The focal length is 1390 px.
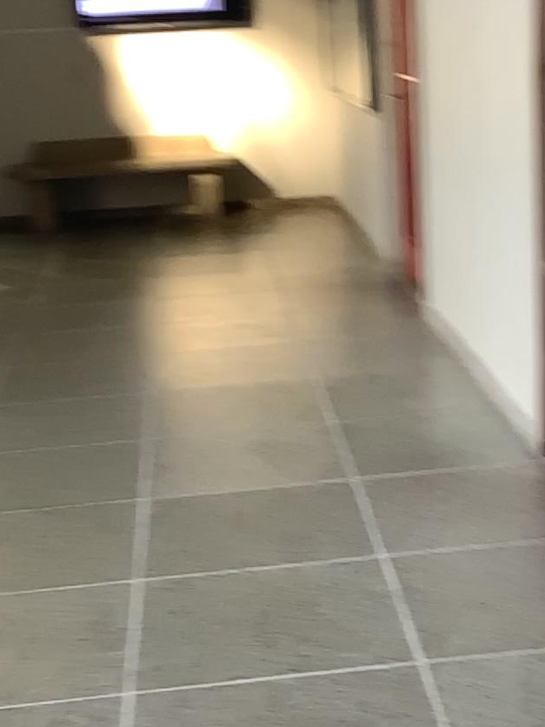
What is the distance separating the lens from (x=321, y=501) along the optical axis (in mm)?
4311

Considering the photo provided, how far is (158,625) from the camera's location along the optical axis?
3.52 m

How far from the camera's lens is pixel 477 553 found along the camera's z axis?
381 cm

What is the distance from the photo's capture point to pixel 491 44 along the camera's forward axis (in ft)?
16.1

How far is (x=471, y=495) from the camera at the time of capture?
427cm

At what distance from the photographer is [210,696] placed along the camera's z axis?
3122 mm

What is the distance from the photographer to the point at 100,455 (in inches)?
194
